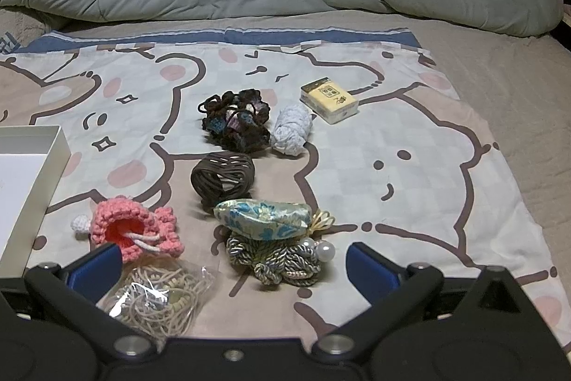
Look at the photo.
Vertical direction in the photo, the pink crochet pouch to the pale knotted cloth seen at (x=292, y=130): up.
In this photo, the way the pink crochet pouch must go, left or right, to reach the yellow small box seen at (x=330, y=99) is right.
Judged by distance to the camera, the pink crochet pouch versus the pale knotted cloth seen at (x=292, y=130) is closer.
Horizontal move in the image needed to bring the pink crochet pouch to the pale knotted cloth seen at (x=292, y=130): right.
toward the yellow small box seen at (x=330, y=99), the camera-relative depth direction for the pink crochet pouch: farther
